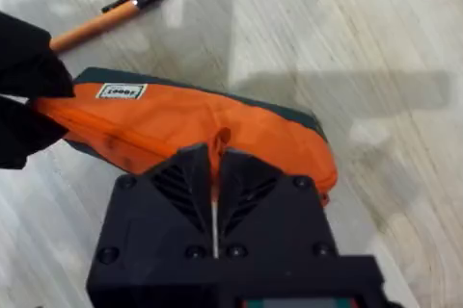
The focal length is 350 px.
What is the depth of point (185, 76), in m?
0.304
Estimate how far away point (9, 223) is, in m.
0.353
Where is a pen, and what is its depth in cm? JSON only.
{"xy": [124, 9], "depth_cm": 29.5}
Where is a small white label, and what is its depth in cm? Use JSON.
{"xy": [114, 90], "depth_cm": 26.9}
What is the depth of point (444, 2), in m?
0.265
